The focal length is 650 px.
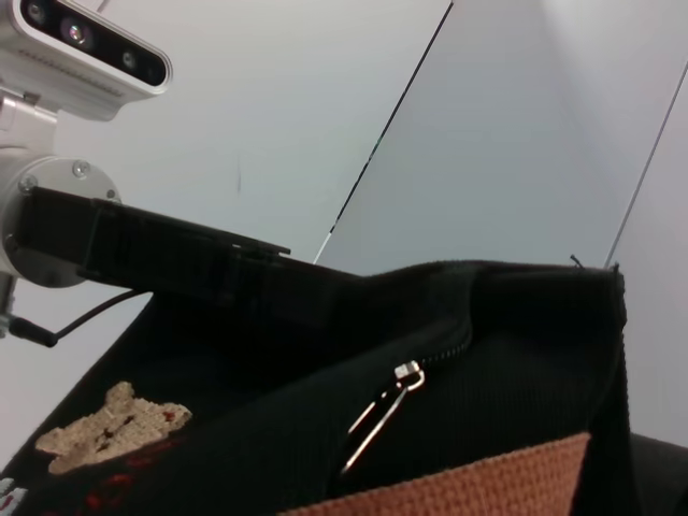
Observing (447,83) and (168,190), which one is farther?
(447,83)

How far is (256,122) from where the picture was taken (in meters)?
0.814

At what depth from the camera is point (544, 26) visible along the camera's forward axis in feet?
2.932

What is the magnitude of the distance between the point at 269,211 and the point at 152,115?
193 mm

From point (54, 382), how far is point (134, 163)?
0.820 ft

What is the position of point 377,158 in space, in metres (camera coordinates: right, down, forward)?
(0.039, -0.148, 0.948)

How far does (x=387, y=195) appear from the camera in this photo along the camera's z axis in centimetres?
89.8

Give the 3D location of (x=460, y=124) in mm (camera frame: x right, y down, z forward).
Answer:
(149, -185, 888)

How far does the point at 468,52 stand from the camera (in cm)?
95.6

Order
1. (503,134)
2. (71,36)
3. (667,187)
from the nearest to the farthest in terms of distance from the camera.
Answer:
(71,36) < (667,187) < (503,134)

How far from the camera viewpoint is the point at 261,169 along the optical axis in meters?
0.829

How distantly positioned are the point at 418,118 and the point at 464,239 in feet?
0.798

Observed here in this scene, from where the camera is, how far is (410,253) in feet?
2.688

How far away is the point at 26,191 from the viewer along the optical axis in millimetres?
293

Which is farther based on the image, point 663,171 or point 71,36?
point 663,171

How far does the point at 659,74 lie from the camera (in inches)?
29.43

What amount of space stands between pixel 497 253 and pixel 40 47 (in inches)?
21.57
